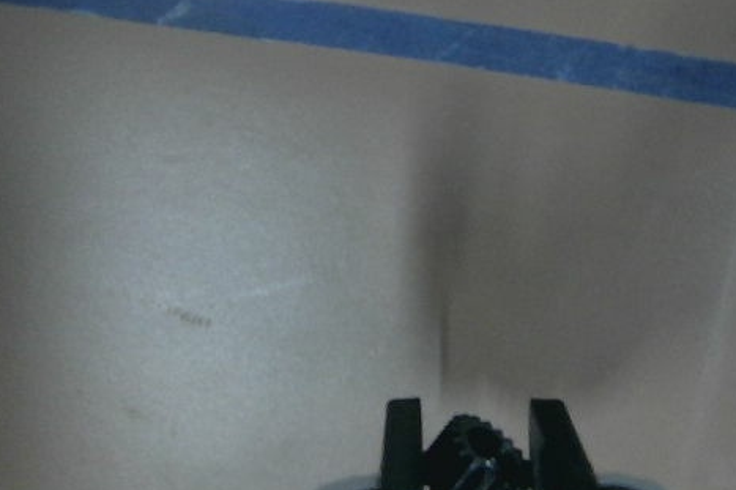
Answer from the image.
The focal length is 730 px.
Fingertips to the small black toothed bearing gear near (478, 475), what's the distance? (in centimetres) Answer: 1.9 cm
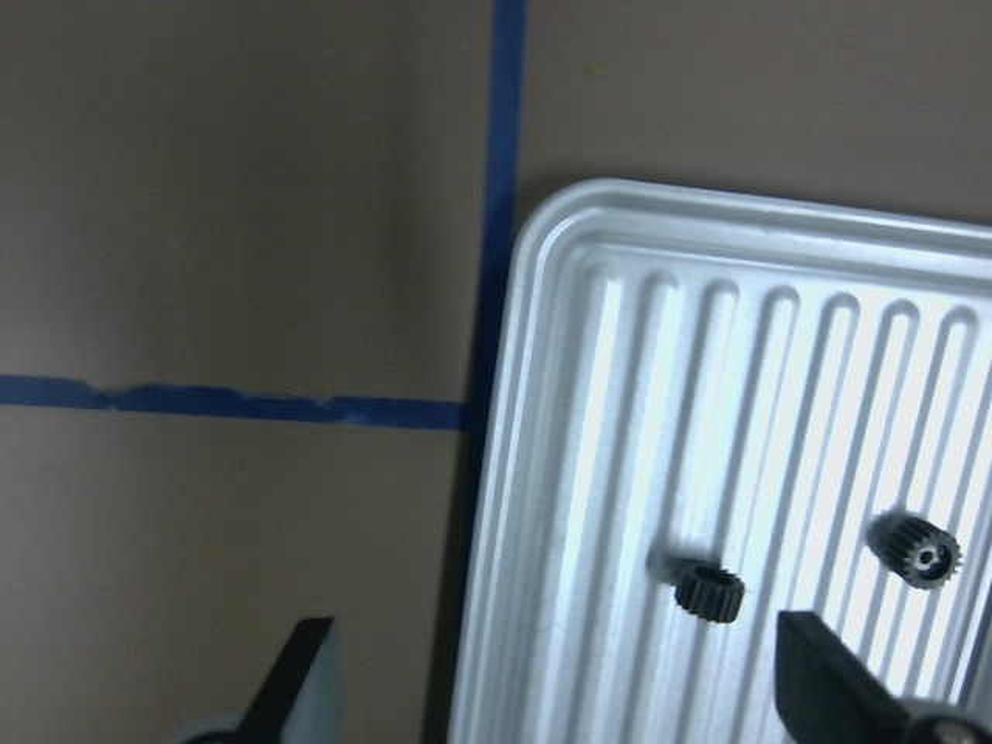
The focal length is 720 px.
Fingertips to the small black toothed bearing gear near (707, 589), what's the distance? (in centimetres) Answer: 9.0 cm
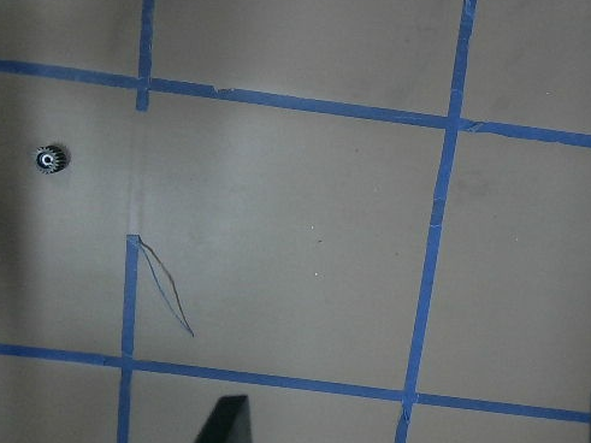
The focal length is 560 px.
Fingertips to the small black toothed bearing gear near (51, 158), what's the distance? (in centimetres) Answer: 40.3 cm
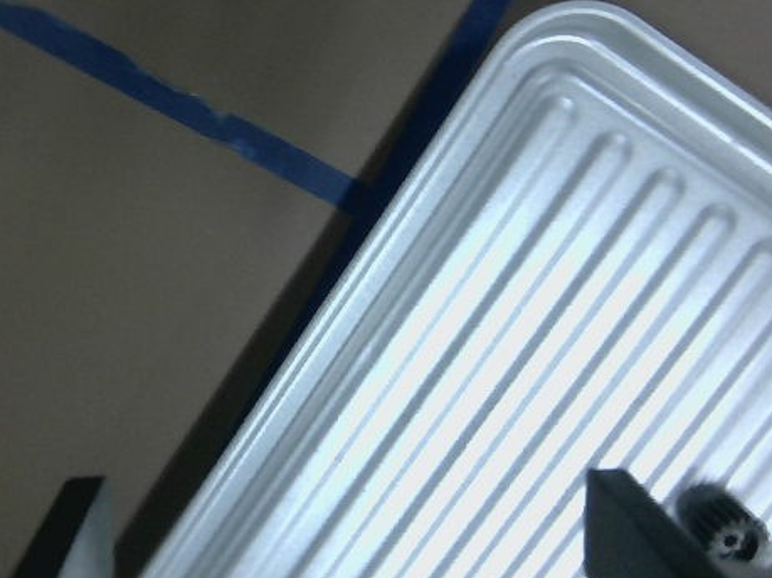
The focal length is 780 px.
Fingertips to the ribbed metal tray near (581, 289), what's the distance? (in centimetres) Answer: 11.5 cm
